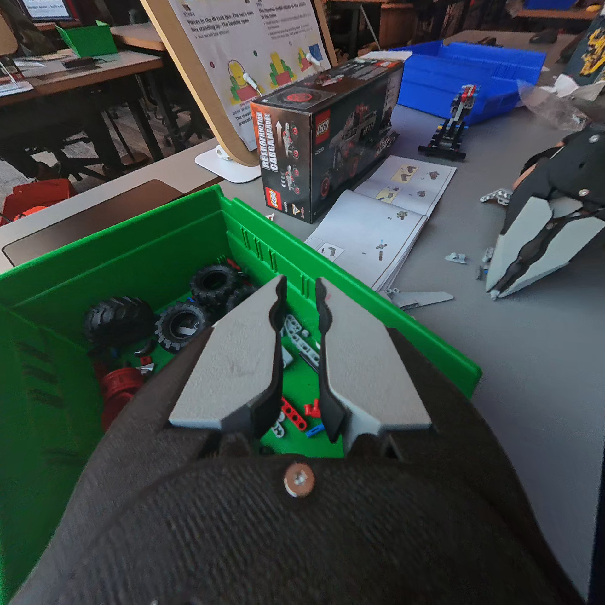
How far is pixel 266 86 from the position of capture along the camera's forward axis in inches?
15.19

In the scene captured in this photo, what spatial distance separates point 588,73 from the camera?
0.69 meters

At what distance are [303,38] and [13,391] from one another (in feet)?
1.97

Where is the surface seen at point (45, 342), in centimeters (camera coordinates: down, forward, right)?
(3.4, 21.2, -21.5)

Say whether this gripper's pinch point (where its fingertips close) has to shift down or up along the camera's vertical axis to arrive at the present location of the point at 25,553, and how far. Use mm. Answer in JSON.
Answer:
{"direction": "down", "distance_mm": 122}

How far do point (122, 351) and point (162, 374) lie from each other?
237 millimetres

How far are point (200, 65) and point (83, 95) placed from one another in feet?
4.60

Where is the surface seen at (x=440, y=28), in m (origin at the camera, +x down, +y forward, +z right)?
(-3.976, 3.683, 1.996)

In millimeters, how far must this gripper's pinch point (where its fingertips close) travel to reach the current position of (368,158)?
399

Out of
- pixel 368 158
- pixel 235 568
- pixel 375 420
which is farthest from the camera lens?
pixel 368 158

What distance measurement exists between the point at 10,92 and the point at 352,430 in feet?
5.40

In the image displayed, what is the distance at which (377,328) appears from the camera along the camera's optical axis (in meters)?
0.10

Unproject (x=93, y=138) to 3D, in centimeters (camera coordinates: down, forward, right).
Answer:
(-107.4, 166.5, -136.9)

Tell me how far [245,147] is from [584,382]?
0.47 m

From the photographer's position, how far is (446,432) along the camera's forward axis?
6.2 cm

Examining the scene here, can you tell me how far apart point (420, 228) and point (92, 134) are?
7.274 ft

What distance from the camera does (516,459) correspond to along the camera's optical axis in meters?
0.20

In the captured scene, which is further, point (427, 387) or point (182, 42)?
point (182, 42)

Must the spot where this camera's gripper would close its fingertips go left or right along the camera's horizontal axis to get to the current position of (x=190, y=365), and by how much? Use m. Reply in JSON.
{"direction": "left", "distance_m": 0.035}

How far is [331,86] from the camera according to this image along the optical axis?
334 millimetres

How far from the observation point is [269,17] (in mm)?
380

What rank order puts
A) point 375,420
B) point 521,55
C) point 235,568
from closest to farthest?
point 235,568, point 375,420, point 521,55

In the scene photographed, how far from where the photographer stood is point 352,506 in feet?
0.15

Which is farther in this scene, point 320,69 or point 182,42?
point 320,69

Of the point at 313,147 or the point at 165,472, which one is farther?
the point at 313,147

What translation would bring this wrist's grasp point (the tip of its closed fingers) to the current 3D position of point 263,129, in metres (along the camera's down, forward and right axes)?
(-0.206, 0.172, -0.050)

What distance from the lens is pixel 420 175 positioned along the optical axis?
0.46 meters
